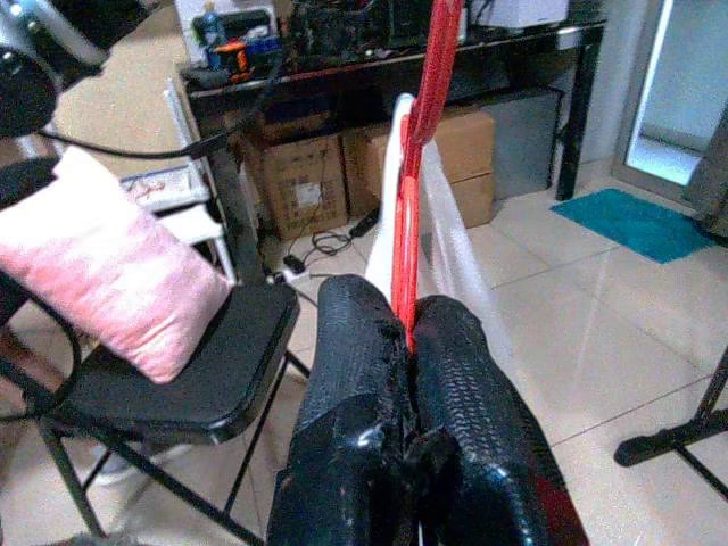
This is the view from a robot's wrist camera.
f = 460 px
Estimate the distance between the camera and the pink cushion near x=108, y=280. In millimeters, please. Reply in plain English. The z-distance from the camera to the pink cushion near x=108, y=280 is 708 mm.
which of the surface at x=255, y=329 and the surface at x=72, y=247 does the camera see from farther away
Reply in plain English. Of the surface at x=255, y=329 and the surface at x=72, y=247, the one sitting further away is the surface at x=255, y=329.
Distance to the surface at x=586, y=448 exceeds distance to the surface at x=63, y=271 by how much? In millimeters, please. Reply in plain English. Along the optical axis, the surface at x=586, y=448 is offset behind the surface at x=63, y=271 by 302 mm.
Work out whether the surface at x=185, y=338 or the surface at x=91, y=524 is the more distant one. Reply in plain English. Ranking the surface at x=185, y=338 and the surface at x=91, y=524 by depth, the farther comes out as the surface at x=91, y=524.
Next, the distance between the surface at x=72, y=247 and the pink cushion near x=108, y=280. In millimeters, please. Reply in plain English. A string stretched from the surface at x=72, y=247 to the pink cushion near x=108, y=280 would measure 70 mm.
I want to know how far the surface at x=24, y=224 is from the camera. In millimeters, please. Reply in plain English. The surface at x=24, y=224 lies at roughly 650 mm from the camera.
